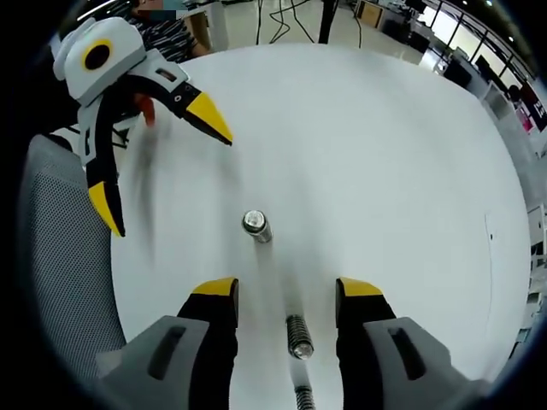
1. Report the depth value at the surface at column 389, row 274.
5.6 inches
2. Tell me how far it is between the surface at column 416, row 229 and the surface at column 232, row 190.
7.9 inches
3. Find the distance between the surface at column 404, row 277 and the camera.
5.5 inches
4. What's the depth of the surface at column 265, row 73 in this frame?
9.4 inches
5. the depth at the surface at column 416, row 229?
6.2 inches
6. How far does the surface at column 232, row 190 lie from the point of view of this shot?
6.7 inches
